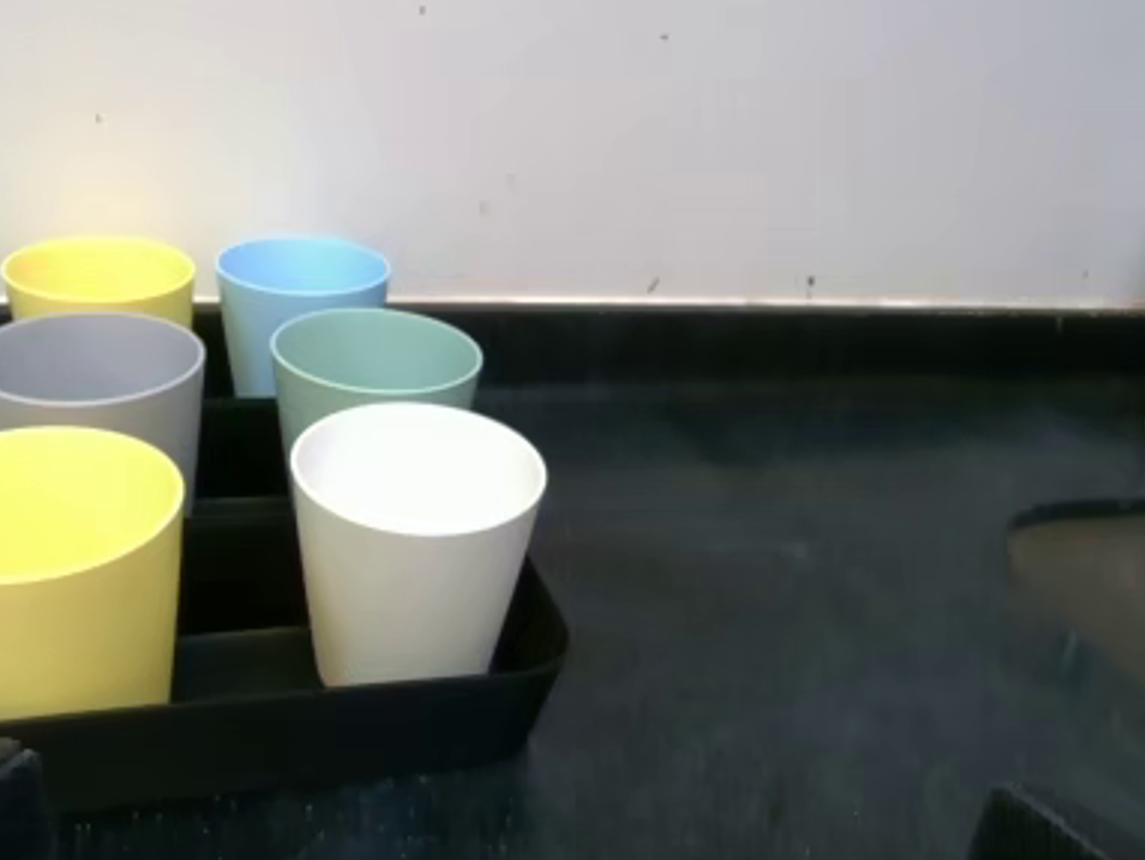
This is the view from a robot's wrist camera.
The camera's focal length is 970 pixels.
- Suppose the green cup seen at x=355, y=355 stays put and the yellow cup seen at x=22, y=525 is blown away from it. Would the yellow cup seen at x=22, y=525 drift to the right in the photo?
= no
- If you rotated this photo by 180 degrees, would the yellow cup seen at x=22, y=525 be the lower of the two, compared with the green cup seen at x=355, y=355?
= no
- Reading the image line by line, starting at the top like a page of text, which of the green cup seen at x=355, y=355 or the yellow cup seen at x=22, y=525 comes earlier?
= the green cup
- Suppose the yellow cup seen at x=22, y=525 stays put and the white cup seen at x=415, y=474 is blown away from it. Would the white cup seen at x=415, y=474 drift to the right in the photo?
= yes
